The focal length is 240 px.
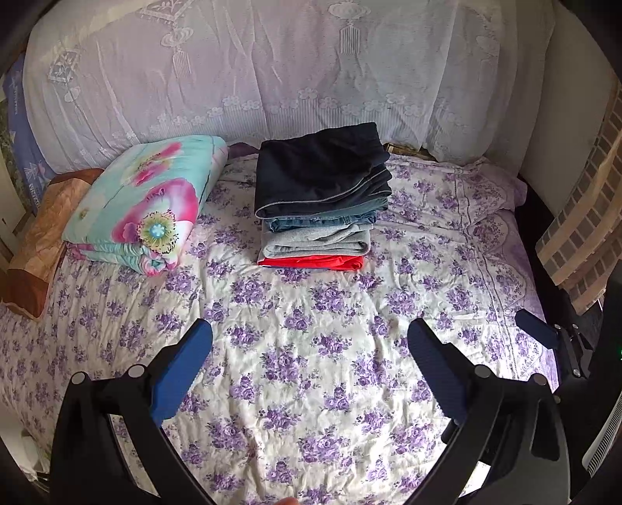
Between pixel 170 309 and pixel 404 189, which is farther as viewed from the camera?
pixel 404 189

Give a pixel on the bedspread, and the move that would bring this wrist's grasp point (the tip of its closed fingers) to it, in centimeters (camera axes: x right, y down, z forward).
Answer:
[311, 350], offset (0.4, 13.1, 26.6)

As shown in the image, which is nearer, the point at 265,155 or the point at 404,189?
the point at 265,155

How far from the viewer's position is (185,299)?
43.5cm

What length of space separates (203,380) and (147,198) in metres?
0.409

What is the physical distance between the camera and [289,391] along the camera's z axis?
1.160 ft

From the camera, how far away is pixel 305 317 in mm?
440

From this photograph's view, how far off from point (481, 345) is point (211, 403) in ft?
1.821

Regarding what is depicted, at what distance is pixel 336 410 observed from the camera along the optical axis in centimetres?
33.6

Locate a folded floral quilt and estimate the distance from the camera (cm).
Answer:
(144, 202), 43.9 cm

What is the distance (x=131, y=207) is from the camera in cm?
43.0

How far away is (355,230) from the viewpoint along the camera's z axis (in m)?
0.484

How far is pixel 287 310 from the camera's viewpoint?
1.462 ft

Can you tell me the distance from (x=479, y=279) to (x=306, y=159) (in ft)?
1.730

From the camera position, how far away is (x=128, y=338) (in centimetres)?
35.9

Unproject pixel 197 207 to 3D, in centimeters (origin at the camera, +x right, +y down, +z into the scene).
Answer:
(-27.0, -11.6, 52.4)

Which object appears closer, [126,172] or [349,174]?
[349,174]

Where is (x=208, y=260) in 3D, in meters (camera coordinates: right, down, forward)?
(-0.221, 0.010, 0.493)

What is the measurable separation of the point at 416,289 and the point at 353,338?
0.614 feet
